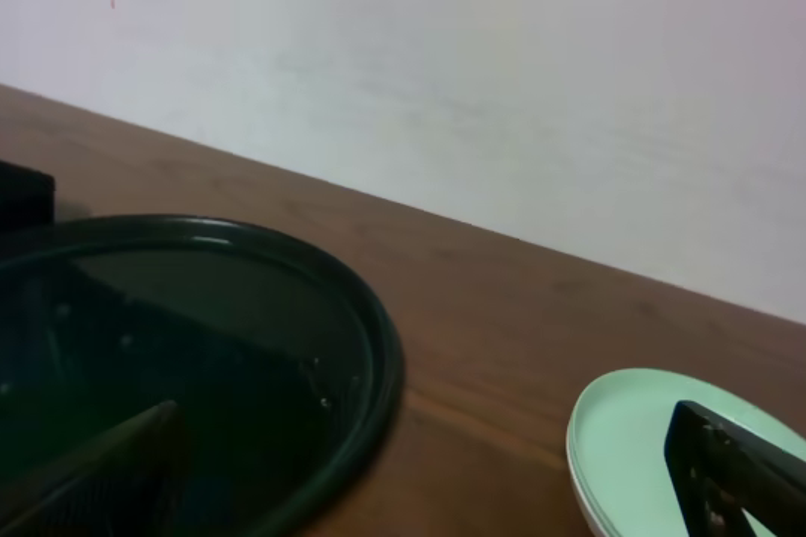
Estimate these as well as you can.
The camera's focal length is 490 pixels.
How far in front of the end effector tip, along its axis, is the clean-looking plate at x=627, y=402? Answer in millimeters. 210 millimeters ahead.
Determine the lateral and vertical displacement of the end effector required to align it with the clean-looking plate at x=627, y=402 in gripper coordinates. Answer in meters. Move 0.151 meters right and 0.166 meters down.
